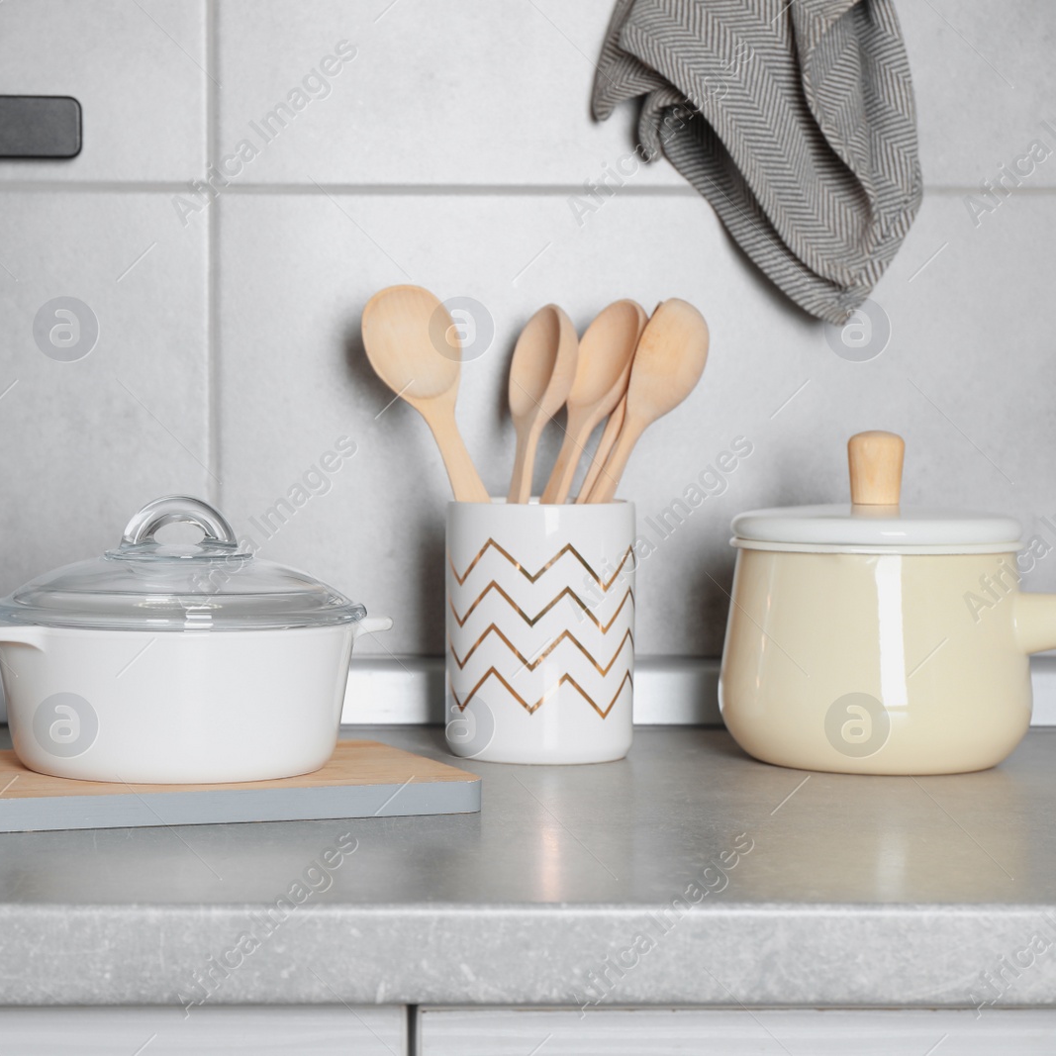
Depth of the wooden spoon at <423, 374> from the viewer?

About 1.48 m from the camera.

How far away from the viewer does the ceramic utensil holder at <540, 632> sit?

Approximately 1.38 m.

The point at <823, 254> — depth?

Somewhere near 1.54 m.

